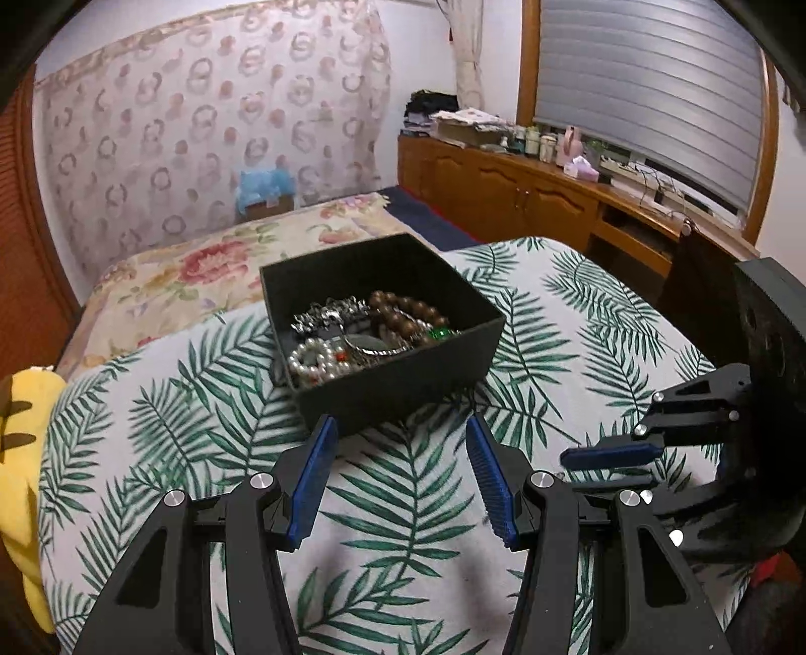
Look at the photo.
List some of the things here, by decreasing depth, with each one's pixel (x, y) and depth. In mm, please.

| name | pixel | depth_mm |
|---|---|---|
| wooden cabinet | [411, 156] | 1874 |
| wooden cabinet | [448, 174] | 1658 |
| tissue box | [284, 204] | 1607 |
| blue plastic bag | [254, 187] | 1571 |
| wooden cabinet | [496, 190] | 1409 |
| wooden cabinet | [551, 209] | 1180 |
| pink kettle | [570, 146] | 1135 |
| floral bedspread | [148, 296] | 749 |
| black box | [400, 264] | 262 |
| silver bracelet | [342, 313] | 248 |
| brown bead bracelet | [396, 313] | 211 |
| white pearl bracelet | [314, 362] | 201 |
| silver bracelet | [364, 350] | 197 |
| floral bedspread | [402, 555] | 129 |

